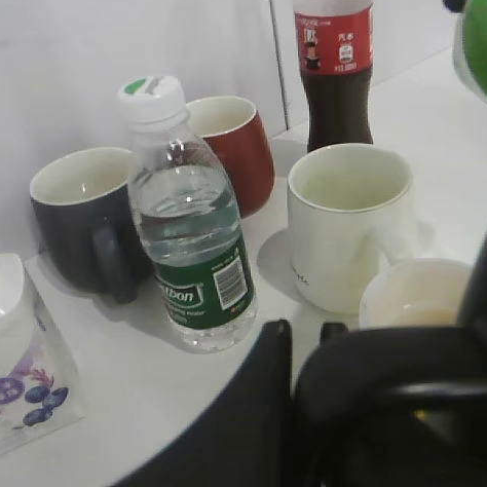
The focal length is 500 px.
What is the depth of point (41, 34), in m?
0.38
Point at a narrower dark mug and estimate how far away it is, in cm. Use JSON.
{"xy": [82, 214], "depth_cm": 33.5}
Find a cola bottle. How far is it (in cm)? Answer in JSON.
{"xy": [334, 66], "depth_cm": 39.4}
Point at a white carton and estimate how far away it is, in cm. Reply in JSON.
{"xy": [5, 353], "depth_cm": 25.3}
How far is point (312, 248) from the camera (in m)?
0.32
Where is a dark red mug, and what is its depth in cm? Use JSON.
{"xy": [233, 148], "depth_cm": 40.7}
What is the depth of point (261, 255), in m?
0.40
